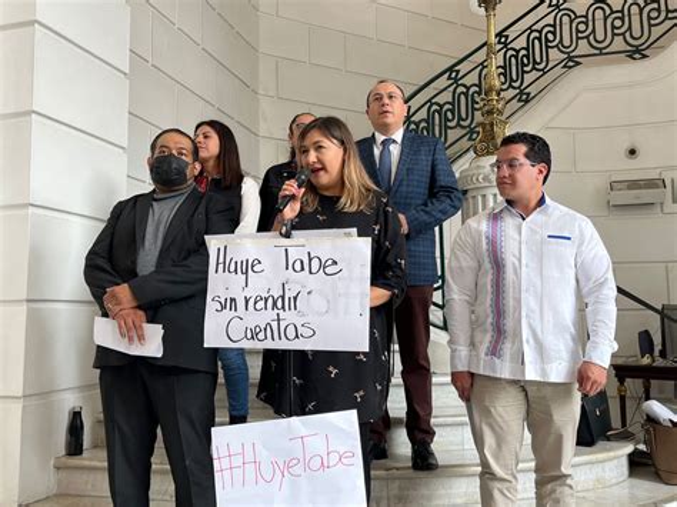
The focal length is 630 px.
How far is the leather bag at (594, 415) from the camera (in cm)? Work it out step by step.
Edge pixels: (598, 392), (592, 445)
Physical span ≈ 27.8 cm
Apparent span = sqrt((598 - 592)^2 + (445 - 392)^2) = 53 px
Distance from the camera = focal length * physical span / apparent span = 630 * 27.8 / 53 = 330.5 cm
